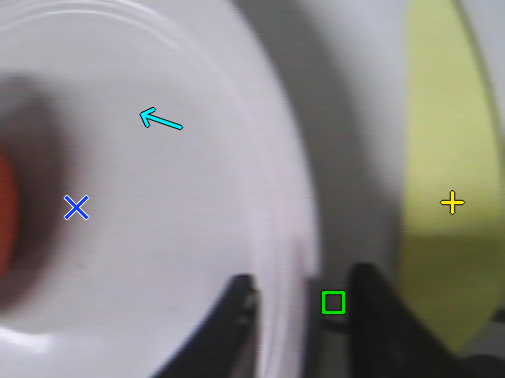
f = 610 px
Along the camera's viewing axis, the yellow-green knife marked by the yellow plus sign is 12.8 centimetres out.
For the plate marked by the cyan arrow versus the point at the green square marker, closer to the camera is the point at the green square marker.
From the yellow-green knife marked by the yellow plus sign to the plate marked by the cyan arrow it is 8.9 centimetres.
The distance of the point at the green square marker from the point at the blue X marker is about 8.1 centimetres.
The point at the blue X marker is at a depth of 18.0 centimetres.
